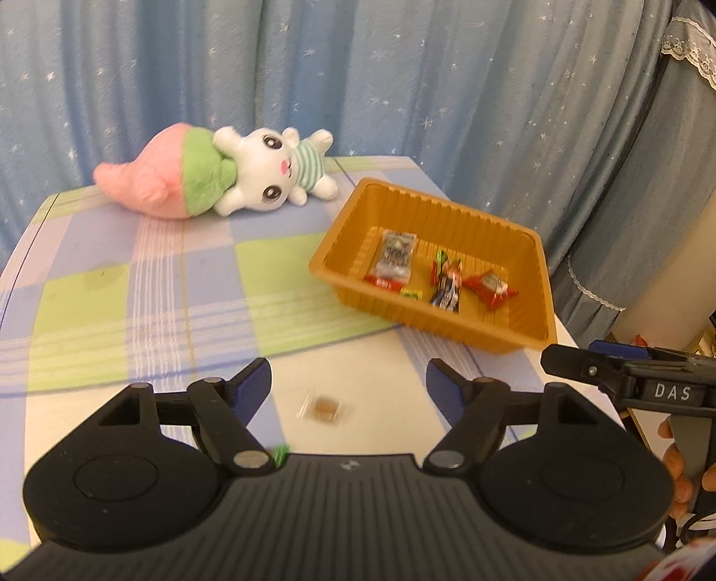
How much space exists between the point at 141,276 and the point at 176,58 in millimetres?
466

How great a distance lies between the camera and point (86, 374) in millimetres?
266

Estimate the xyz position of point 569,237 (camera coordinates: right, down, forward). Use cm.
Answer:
(89.2, -18.6, 113.7)

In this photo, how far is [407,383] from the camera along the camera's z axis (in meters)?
0.329

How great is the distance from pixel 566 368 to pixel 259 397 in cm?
16.8

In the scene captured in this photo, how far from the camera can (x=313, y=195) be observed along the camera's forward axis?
53.2 cm

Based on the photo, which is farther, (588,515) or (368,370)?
(368,370)

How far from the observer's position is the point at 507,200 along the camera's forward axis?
114.7cm

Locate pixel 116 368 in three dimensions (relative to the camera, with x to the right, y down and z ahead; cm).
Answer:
(-24.6, 8.9, 28.2)

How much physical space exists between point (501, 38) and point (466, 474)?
92.4 cm

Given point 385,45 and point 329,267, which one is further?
point 385,45

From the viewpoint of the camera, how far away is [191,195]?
15.44 inches

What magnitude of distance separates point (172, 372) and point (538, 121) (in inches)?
45.25

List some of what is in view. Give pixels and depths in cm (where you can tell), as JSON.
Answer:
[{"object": "small clear-wrapped brown snack", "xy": [326, 406]}, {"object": "grey pack", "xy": [396, 256], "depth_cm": 41.8}, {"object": "plush rabbit", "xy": [269, 171], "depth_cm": 43.6}, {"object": "table", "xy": [111, 291], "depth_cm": 34.4}, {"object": "orange tray", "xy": [505, 330]}, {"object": "red packet", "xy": [489, 288], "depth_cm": 39.4}]

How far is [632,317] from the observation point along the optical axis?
47.43 inches

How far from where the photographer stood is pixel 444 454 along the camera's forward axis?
2.44 inches

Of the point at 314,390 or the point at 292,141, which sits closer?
the point at 314,390

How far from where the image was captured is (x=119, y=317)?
12.67 inches
